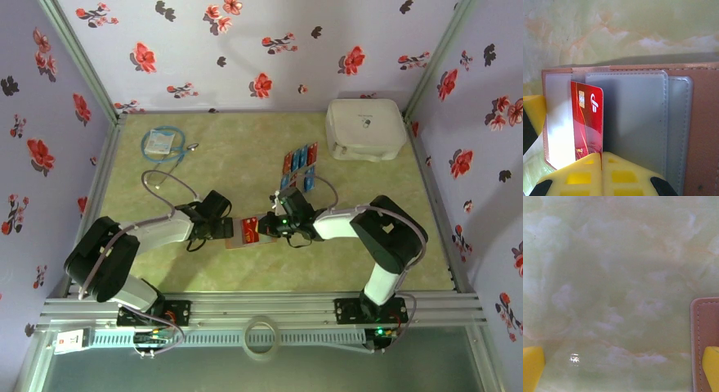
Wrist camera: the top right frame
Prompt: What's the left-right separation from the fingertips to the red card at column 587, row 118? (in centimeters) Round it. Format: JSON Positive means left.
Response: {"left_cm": 1}

